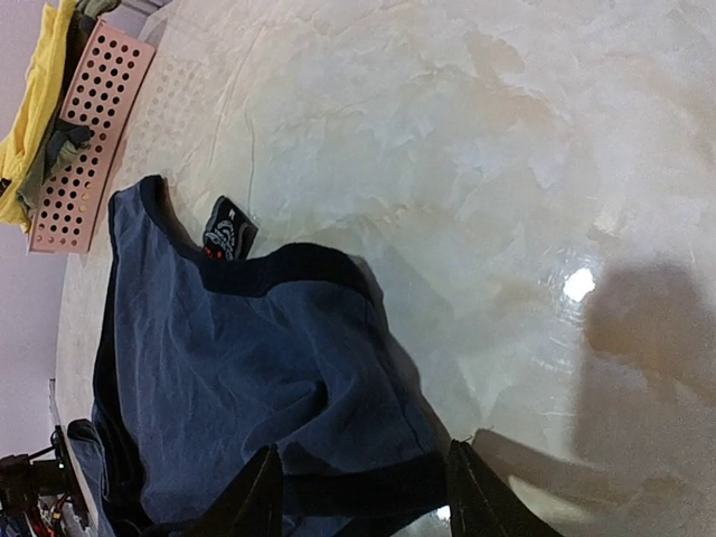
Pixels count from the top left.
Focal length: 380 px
The navy cloth near (229, 358) is where the yellow garment near (50, 83) needs to go. Does it have to move closer to the camera or farther from the camera?

closer

Toward which side of the frame must the navy cloth near (229, 358) be moved to get to the yellow garment near (50, 83)? Say left or right.

left

To bring the navy cloth near (229, 358) over to the yellow garment near (50, 83), does the robot need to move it down or up in the image?

up

